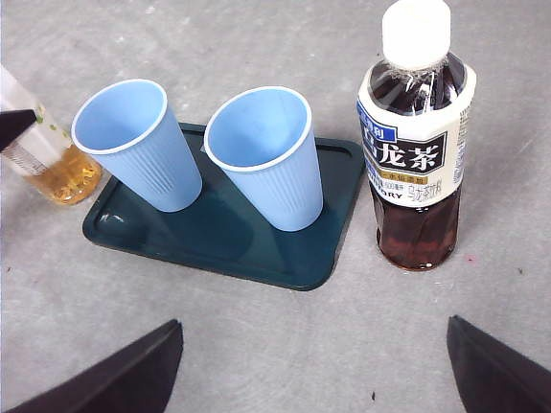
Operator: Relative to the gripper, how far over to the left or right is the cups at [139, 144]?
A. 13.9 cm to the right
B. 13.9 cm to the left
Robot: B
Operator: In this wrist-cam shot, should you move up or down to point straight at the cups at [139, 144]?
A. up
B. down
Robot: A
